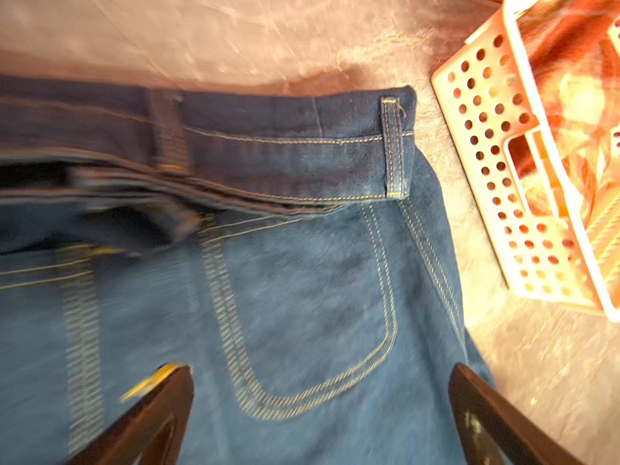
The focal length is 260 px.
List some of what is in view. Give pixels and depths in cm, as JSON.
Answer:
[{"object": "pocket", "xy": [305, 314], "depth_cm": 18.8}, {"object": "waistband", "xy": [273, 161], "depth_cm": 16.8}]

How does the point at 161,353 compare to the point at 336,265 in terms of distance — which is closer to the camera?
the point at 161,353

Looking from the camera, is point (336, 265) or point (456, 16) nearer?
point (336, 265)

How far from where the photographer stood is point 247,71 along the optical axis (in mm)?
191

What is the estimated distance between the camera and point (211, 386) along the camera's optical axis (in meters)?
0.16

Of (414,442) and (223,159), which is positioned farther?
(414,442)

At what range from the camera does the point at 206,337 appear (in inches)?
6.48

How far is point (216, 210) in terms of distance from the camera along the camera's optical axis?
17.1cm

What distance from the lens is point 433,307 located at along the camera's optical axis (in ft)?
0.74

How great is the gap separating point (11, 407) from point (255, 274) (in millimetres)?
127

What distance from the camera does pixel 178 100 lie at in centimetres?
15.8

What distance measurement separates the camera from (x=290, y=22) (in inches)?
8.17

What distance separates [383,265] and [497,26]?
0.19 meters

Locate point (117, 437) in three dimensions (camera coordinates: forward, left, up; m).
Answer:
(0.066, 0.047, -0.047)

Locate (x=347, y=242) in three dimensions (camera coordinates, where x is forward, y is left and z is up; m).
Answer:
(0.205, -0.030, -0.007)

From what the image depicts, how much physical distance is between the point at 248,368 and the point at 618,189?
543 mm

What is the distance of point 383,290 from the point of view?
0.21 metres

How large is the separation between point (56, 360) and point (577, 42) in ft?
1.32
